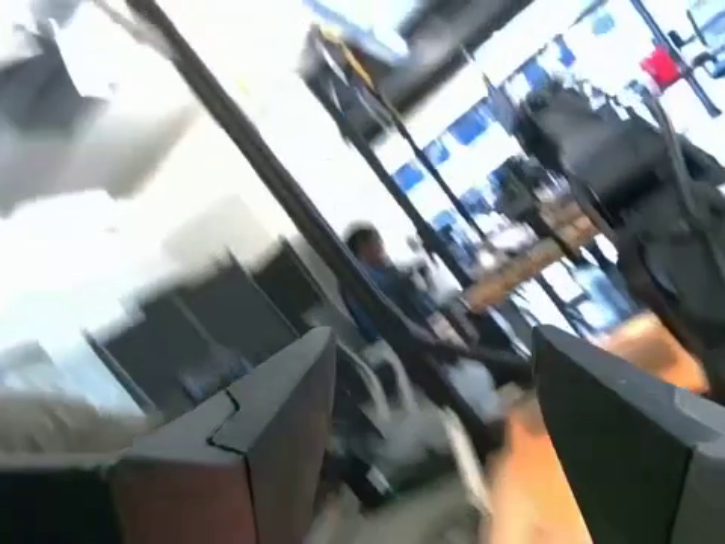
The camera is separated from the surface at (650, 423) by 0.065 meters.
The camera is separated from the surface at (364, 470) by 0.897 meters.
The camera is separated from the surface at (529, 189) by 1.678 meters.
